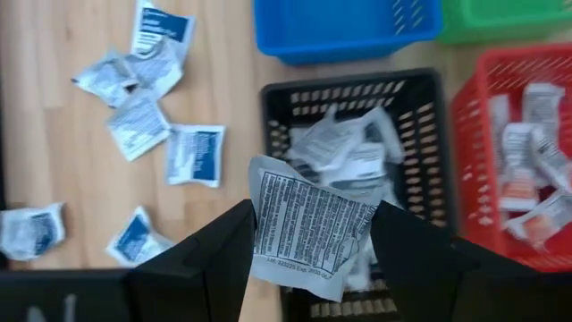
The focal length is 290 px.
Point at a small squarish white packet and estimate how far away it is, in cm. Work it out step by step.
Position in the image: (138, 124)
Endpoints: (125, 104), (153, 147)
Apparent size = sqrt((153 - 125)**2 + (147 - 104)**2) = 51 px
True size ~ 4.2 cm
Distance from the camera = focal length * true size / apparent size = 290 * 4.2 / 51 = 23.9 cm
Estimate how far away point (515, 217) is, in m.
0.208
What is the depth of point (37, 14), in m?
0.249
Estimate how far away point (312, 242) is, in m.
0.106
